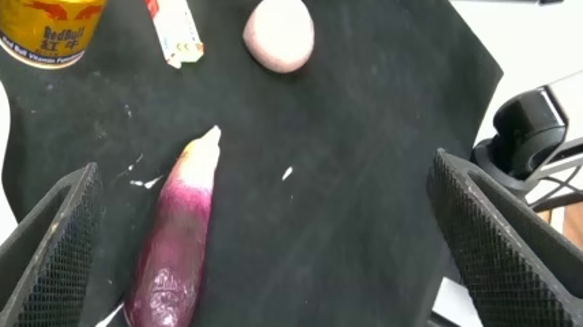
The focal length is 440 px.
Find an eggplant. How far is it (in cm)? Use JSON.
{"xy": [176, 262], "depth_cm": 25.9}
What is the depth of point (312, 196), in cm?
38.7
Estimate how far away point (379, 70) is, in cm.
51.1
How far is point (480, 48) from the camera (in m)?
0.68
